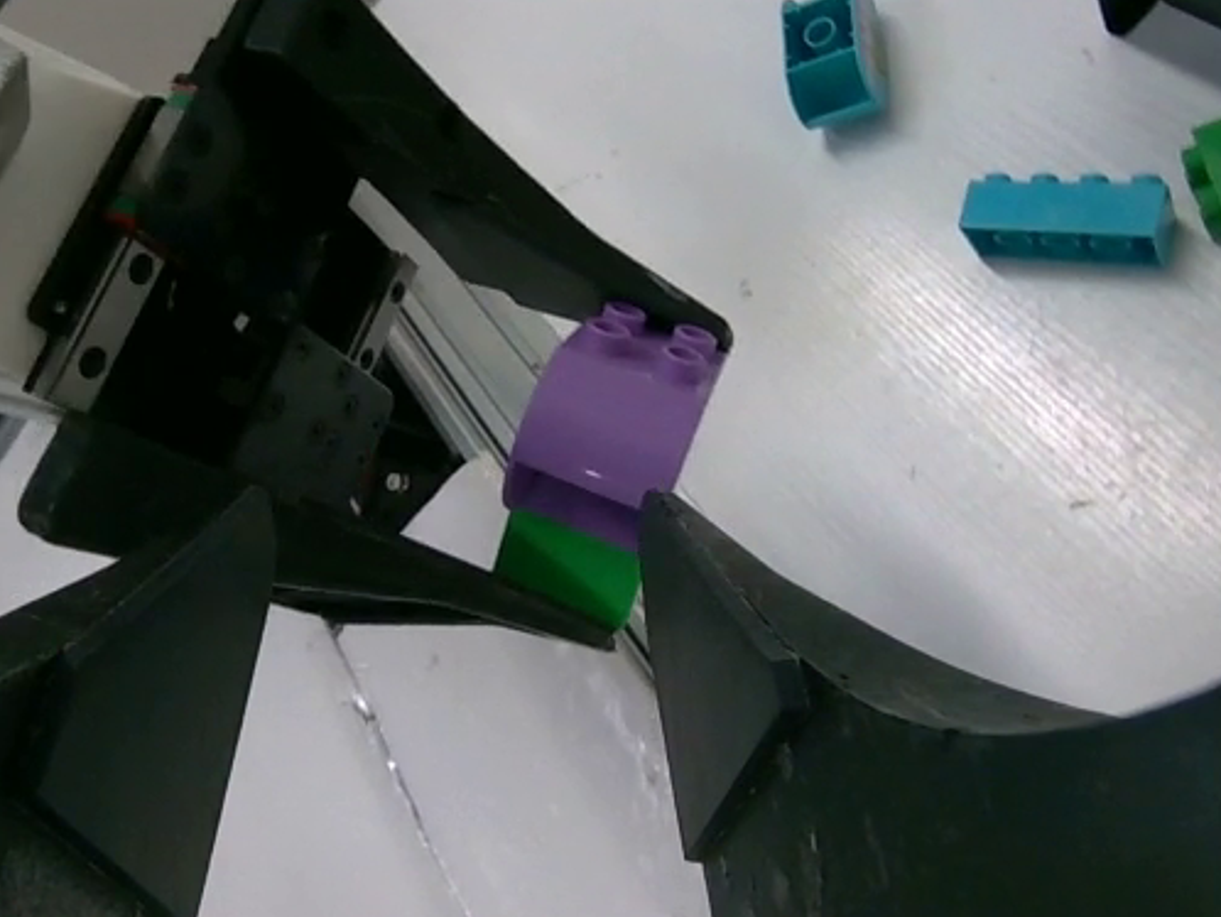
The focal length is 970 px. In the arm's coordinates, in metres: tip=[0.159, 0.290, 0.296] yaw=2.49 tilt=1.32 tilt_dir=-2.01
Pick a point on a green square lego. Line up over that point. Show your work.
Green square lego: pixel (552, 560)
Where the gripper would land: (960, 655)
Offset right in the image ≈ -0.024 m
Offset up in the image ≈ 0.005 m
Image right, in the arm's axes = (cos(yaw), sin(yaw)) = (cos(2.49), sin(2.49)) = (-0.795, 0.606)
Image up, in the arm's axes = (-sin(yaw), cos(yaw)) = (-0.606, -0.795)
Move = offset right × image right + offset up × image up = -0.024 × (-0.795, 0.606) + 0.005 × (-0.606, -0.795) = (0.016, -0.019) m
Target = tip + move = (0.159, 0.290) + (0.016, -0.019) = (0.175, 0.271) m
Length of the move = √(0.016² + (-0.019)²) = 0.025 m
Lined up before moving (within 0.02 m)? 0.025 ≥ 0.02, so no
